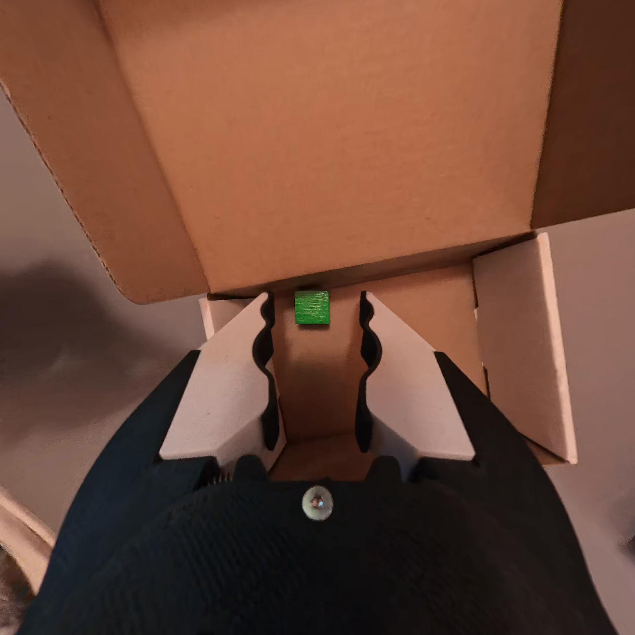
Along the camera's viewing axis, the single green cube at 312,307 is 6.1 in out.
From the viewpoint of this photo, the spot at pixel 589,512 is 6.9 in away.
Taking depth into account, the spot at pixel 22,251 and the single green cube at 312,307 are 8.4 in apart.
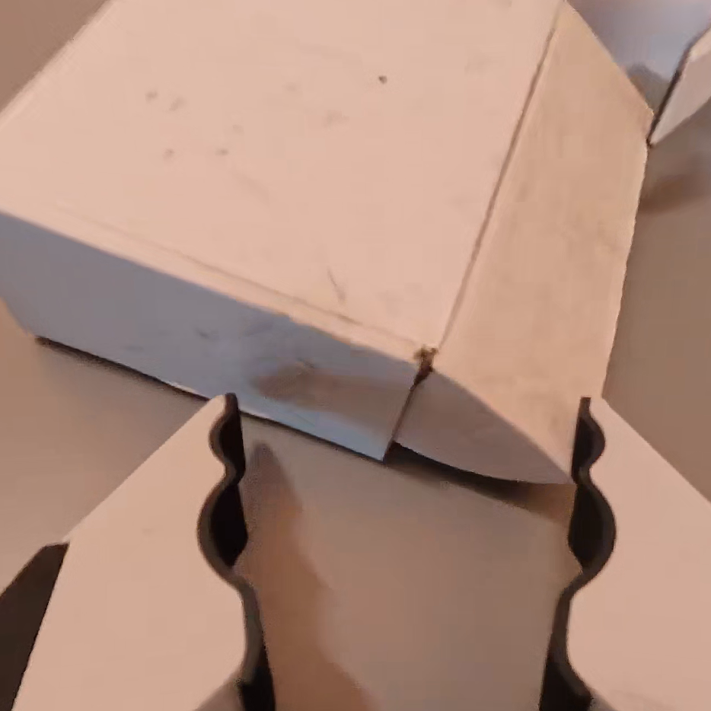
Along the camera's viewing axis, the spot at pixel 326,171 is 6.1 in out.
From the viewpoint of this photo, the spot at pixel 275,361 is 5.8 in away.
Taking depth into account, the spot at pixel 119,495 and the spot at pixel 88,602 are 0.9 in apart.
